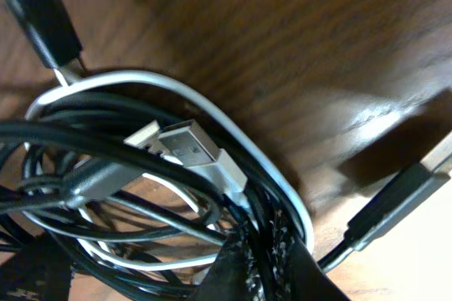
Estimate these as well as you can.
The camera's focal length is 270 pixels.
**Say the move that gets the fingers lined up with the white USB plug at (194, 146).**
Left by 18 millimetres and up by 38 millimetres.

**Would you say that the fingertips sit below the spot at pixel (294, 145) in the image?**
Yes.

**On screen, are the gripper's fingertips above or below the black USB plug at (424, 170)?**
Below.

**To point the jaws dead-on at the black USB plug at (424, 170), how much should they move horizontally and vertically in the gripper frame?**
Right by 46 millimetres and up by 36 millimetres.

